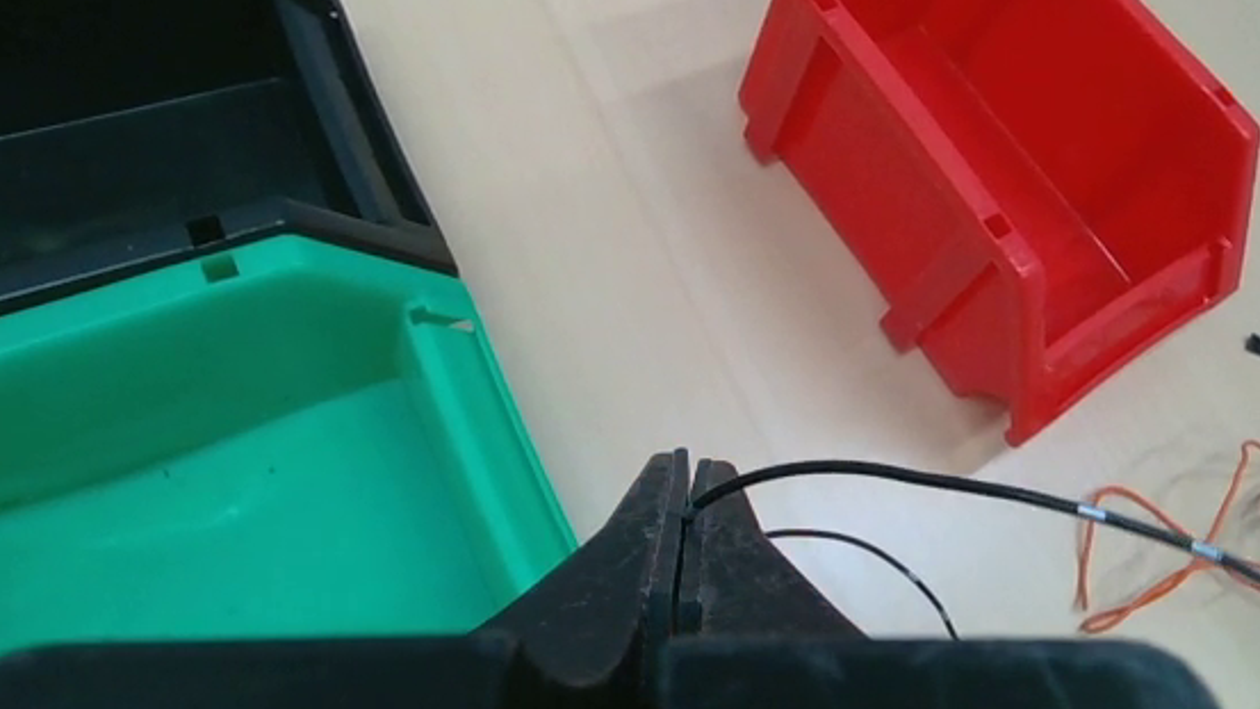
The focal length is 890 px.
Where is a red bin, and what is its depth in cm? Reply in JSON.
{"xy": [1008, 137], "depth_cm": 37.1}
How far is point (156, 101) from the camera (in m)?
0.290
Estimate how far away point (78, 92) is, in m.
0.276
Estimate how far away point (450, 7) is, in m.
0.338
